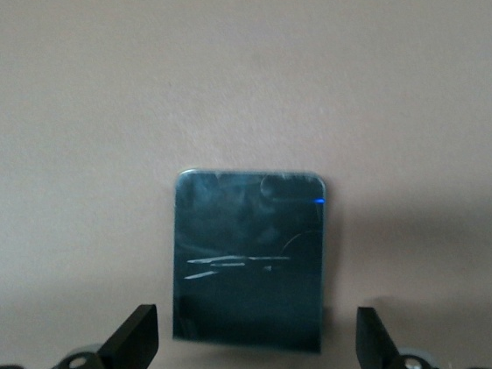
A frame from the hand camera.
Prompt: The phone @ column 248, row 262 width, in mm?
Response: 73

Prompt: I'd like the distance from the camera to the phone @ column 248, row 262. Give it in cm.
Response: 16.4

